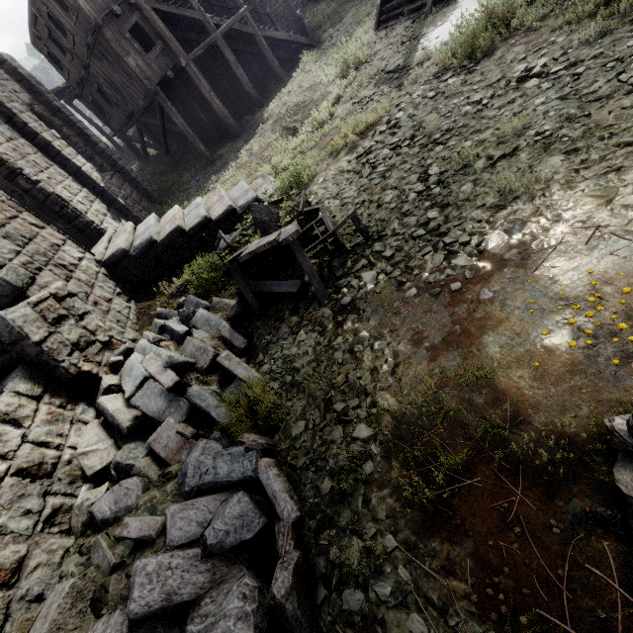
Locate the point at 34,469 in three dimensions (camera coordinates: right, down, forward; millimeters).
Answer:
(-3562, 1927, 3992)

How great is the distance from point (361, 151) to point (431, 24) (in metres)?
6.37

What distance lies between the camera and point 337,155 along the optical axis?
8.05 meters

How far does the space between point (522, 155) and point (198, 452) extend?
5826 millimetres

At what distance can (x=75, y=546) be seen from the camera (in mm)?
3752

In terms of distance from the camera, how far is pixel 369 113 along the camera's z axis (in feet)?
26.7

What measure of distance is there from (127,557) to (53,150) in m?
12.8

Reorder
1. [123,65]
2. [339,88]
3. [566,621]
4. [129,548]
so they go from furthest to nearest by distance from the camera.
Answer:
[123,65] → [339,88] → [129,548] → [566,621]

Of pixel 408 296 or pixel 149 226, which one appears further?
pixel 149 226

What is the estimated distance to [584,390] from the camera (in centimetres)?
251

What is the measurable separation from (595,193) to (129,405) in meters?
6.71

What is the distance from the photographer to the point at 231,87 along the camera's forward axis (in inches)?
764

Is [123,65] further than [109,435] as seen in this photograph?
Yes

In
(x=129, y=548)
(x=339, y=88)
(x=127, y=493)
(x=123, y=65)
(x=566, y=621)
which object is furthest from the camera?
(x=123, y=65)

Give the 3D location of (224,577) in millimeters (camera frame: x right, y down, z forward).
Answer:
(-821, 2314, 2811)

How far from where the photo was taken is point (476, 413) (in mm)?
2842

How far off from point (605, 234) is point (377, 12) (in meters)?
15.7

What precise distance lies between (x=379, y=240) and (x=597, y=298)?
2.90 metres

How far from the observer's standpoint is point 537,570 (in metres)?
2.10

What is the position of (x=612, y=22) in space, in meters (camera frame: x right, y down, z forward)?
(4.54, -4.51, 4.85)

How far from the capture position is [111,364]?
5.62 m

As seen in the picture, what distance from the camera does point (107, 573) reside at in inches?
124

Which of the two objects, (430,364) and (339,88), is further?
(339,88)
